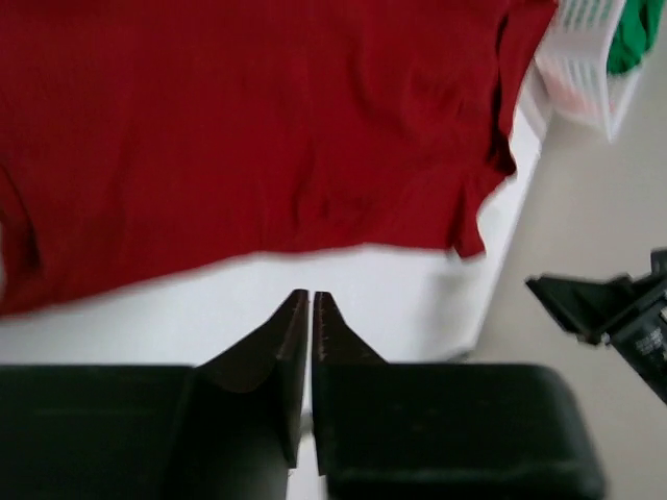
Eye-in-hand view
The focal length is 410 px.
Between the surface at <430, 248> and the red cloth near <261, 125>, the one lying at greater depth is the surface at <430, 248>.
The scene depth at the surface at <194, 85> is 20.6 centimeters.
In camera coordinates, the surface at <263, 370> has a depth of 7.7 centimeters.
Of the surface at <336, 327> and the surface at <535, 309>, the lower depth value goes to the surface at <336, 327>.
Between the surface at <188, 45> and the surface at <535, 309>, the distance is 78.0 centimeters.
From where the picture was taken, the surface at <479, 199> is about 54.6 centimeters away.
